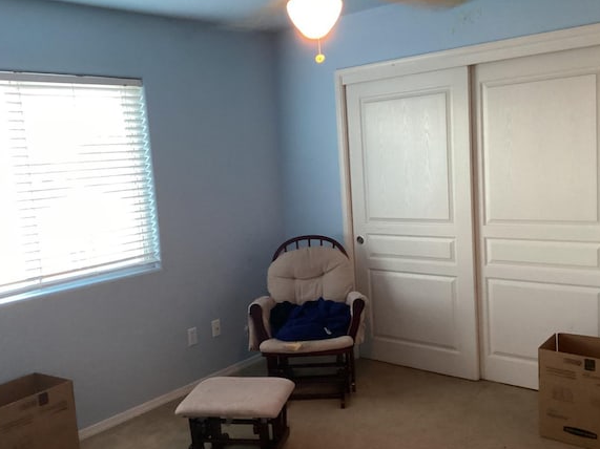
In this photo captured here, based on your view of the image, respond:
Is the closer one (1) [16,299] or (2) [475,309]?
(1) [16,299]

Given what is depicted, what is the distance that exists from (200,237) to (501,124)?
1.98 m

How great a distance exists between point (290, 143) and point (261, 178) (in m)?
0.35

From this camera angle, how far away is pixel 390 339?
157 inches

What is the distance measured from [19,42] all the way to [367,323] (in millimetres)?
2703

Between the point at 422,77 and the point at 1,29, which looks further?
the point at 422,77

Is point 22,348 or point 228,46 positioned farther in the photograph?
point 228,46

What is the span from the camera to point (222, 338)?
4.01 metres

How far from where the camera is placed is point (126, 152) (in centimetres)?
343

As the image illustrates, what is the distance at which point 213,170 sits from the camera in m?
3.91

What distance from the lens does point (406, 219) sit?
380cm

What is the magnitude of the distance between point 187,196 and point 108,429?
4.75ft

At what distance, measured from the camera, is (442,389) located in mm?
3508

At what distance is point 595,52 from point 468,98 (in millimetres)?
697

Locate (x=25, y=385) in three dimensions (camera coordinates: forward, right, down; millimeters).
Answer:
(2916, -1354, 797)

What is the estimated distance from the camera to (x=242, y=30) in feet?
13.3

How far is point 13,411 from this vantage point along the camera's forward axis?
8.38 ft

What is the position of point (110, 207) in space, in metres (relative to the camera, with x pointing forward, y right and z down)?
(3.37, -1.08, -0.10)

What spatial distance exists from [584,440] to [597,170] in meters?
1.34

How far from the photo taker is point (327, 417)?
10.7 ft

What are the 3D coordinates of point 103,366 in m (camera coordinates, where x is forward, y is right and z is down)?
(3.29, -1.10, 0.80)

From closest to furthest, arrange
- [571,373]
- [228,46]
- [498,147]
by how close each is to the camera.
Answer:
[571,373]
[498,147]
[228,46]

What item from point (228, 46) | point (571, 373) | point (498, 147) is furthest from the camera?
point (228, 46)
